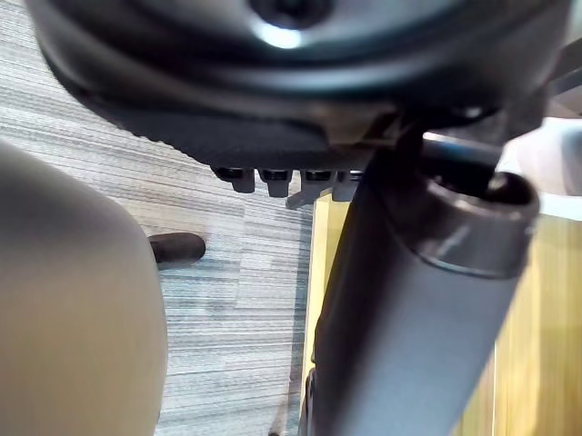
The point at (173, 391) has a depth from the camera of 50 centimeters.
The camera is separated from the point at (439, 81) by 4 centimeters.
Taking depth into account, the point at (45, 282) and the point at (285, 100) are 15 centimeters apart.
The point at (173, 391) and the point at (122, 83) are 60 centimeters apart.
